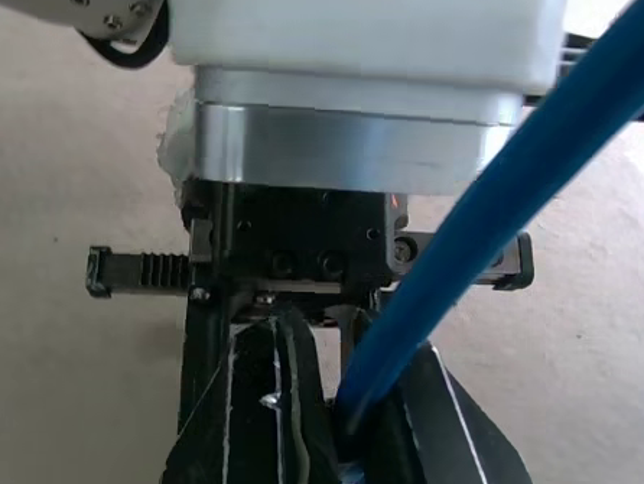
depth to the surface at x=432, y=447 (inches) = 2.4
distance camera to the surface at x=487, y=0 (inches) = 3.0
the surface at x=588, y=272 depth (from camera) (inches) = 7.9
